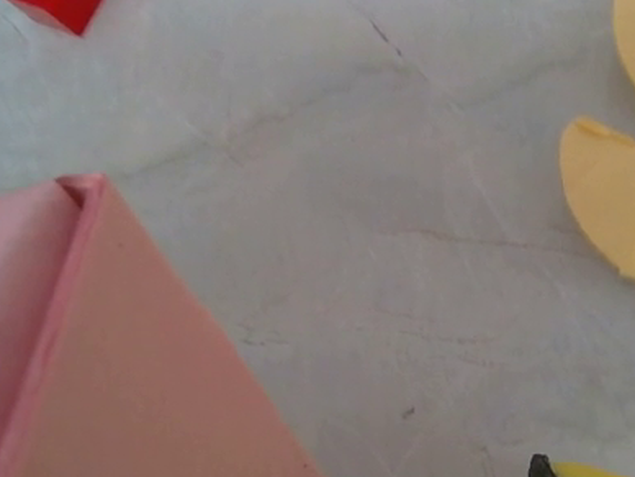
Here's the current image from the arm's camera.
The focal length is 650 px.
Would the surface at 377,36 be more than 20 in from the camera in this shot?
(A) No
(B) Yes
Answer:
(A)
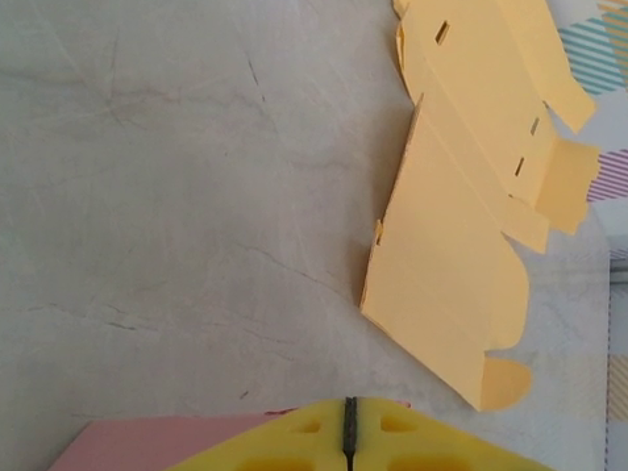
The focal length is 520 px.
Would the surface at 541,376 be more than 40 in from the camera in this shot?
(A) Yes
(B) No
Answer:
(B)
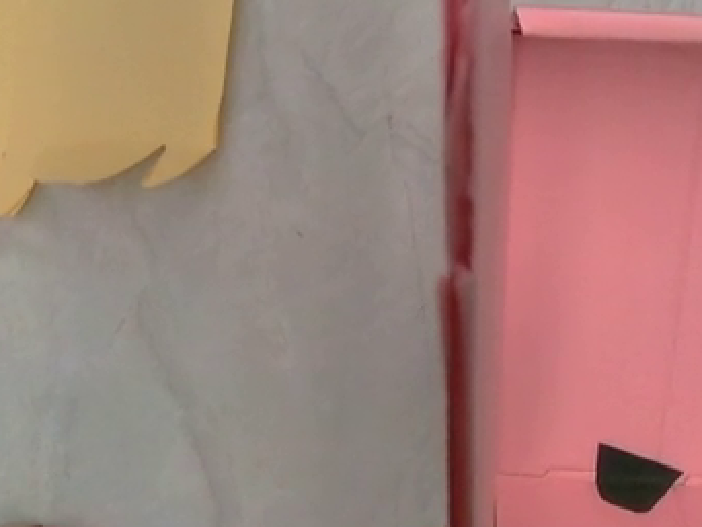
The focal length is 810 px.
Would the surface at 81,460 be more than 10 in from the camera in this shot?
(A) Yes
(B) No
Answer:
(A)
